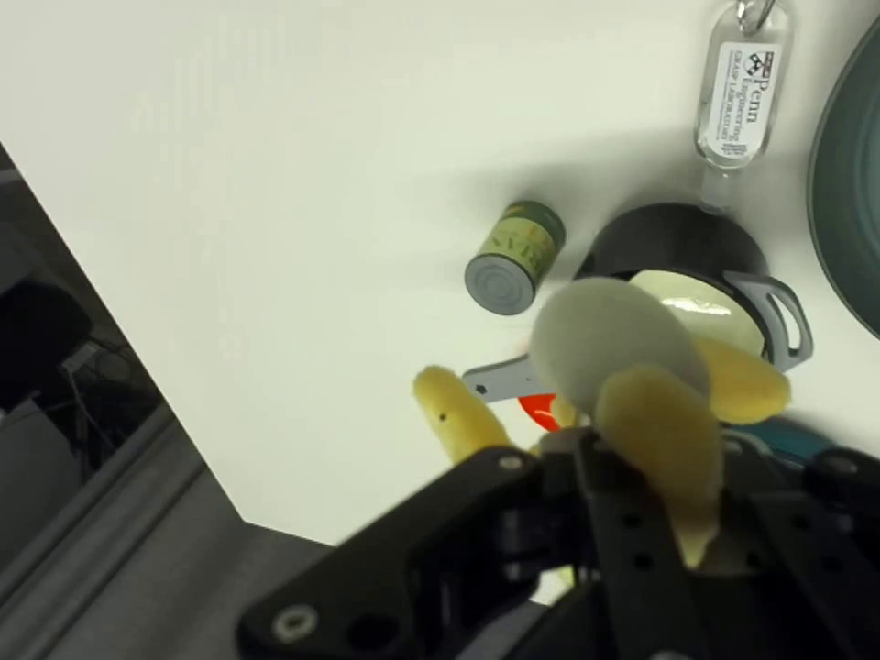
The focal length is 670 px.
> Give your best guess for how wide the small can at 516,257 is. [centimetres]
4 cm
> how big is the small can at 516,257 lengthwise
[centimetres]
7 cm
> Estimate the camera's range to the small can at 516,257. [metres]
0.37 m
